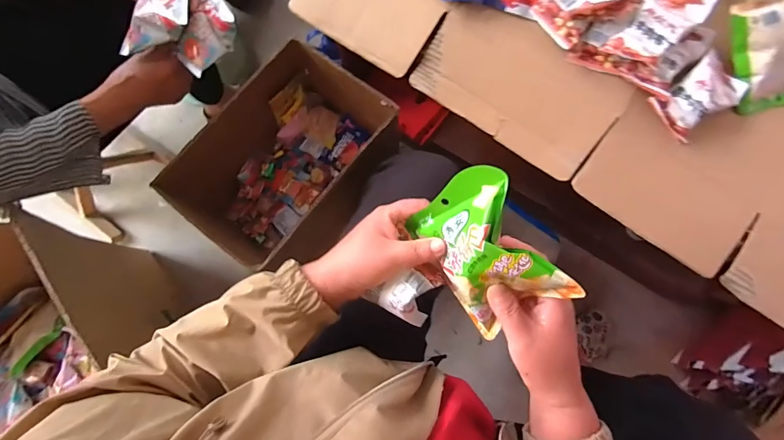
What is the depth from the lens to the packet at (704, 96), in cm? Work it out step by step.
Opposite edges: (677, 138), (747, 83)
Real size across the line of sight ≈ 12.0 cm
Apparent size = √((747 - 677)² + (138 - 83)²) = 89 px
Focal length ≈ 380 px
Depth = focal length × real size / apparent size = 380 × 12.0 / 89 = 51.2 cm
